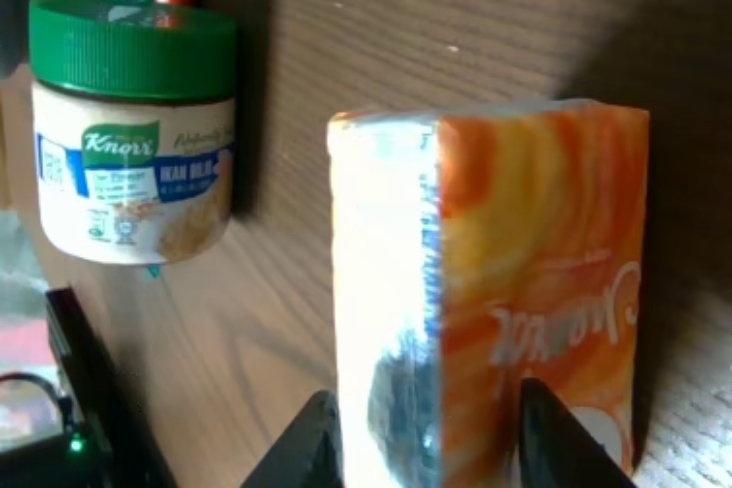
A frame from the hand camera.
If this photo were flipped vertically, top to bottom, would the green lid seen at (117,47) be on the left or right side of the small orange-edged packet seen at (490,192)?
left
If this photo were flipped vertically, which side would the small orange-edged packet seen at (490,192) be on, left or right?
right
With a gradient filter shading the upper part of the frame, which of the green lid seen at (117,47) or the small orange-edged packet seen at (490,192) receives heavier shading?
the green lid
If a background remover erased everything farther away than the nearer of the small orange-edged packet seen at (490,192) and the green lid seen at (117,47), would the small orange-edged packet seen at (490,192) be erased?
no
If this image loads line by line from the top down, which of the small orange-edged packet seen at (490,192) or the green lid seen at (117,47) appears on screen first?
the green lid
